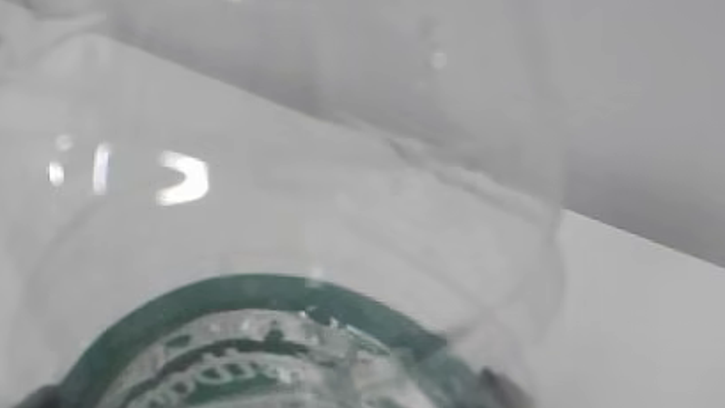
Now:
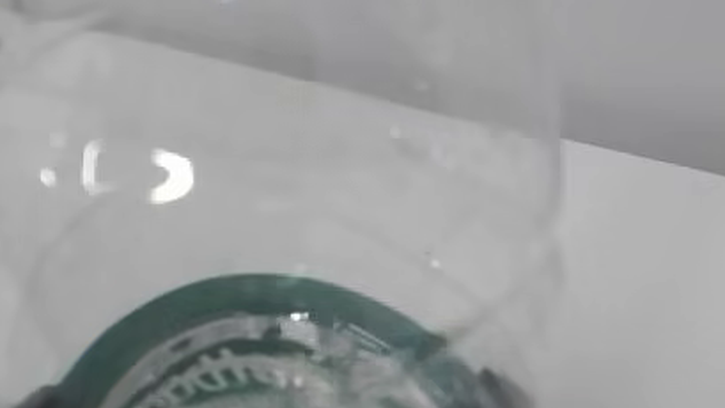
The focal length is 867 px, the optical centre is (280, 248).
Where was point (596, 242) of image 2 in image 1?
[562, 304]
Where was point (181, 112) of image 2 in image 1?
[183, 129]
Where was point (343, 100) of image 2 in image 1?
[338, 133]
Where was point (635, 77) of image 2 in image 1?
[614, 150]
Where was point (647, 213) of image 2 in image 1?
[612, 281]
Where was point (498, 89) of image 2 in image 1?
[486, 142]
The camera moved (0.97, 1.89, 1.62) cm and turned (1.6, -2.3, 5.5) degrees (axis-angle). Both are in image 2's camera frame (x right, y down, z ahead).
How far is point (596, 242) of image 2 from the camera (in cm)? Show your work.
Match in image 1: (562, 304)
Lens distortion: small
With the camera's turn undone = (562, 304) rotated by (-1.6, 2.3, -5.5) degrees = (607, 300)
Disparity in y = 300 − 242 = 58 px
Pixels from centre = 300 − 248 = 52 px
Depth = (focal length × move down − pixels from centre × move ahead) / disparity = (867 × 1.89 − 52 × 1.62) / 58 = (1638.63 − 84.24) / 58 = 1554.39 / 58 = 26.8 cm
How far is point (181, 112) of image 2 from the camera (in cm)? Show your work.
Match in image 1: (183, 129)
Lens distortion: small
With the camera's turn undone = (183, 129) rotated by (-1.6, 2.3, -5.5) degrees = (209, 162)
Disparity in y = 162 − 112 = 50 px
Pixels from centre = 162 − 248 = -86 px
Depth = (focal length × move down − pixels from centre × move ahead) / disparity = (867 × 1.89 − (-86) × 1.62) / 50 = (1638.63 − (-139.32)) / 50 = 1777.95 / 50 = 35.6 cm
